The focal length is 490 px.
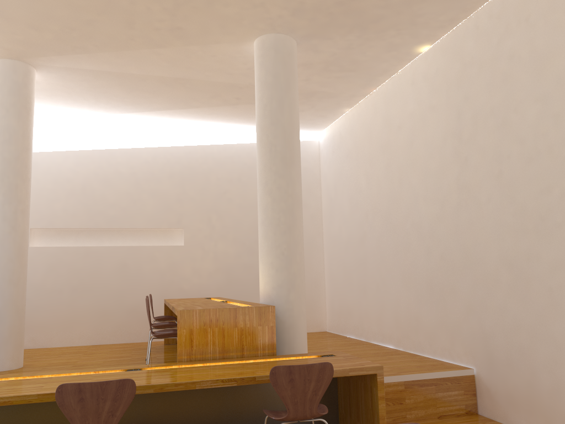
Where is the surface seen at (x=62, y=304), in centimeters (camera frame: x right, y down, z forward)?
(-306, 129, 681)

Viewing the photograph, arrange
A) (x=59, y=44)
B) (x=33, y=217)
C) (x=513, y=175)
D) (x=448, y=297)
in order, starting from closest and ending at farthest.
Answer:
(x=513, y=175)
(x=448, y=297)
(x=59, y=44)
(x=33, y=217)

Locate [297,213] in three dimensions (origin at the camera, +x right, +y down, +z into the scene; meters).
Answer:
(0.14, 0.01, 4.53)

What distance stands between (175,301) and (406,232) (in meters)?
2.79

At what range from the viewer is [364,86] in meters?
6.06

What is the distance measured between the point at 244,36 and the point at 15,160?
2.75 meters

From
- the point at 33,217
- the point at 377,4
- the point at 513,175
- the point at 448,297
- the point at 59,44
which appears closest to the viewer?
the point at 513,175

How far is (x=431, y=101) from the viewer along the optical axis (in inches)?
195

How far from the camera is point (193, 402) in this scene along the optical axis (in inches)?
141

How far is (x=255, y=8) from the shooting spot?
4309mm

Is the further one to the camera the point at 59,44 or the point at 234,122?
the point at 234,122

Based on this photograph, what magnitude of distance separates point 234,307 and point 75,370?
1.19 metres

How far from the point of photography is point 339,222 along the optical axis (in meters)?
7.30

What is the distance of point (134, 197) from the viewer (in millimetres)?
7273

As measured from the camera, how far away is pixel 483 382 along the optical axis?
13.6ft

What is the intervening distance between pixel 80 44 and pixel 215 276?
3.77 m

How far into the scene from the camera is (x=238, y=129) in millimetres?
7846

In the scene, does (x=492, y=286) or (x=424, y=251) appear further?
(x=424, y=251)

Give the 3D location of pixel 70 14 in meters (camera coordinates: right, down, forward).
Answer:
(-1.92, -1.79, 4.43)

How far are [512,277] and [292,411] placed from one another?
2108 mm

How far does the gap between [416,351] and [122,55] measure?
4.42m

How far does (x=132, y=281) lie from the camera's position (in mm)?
7092

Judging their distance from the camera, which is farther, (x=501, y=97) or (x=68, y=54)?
(x=68, y=54)
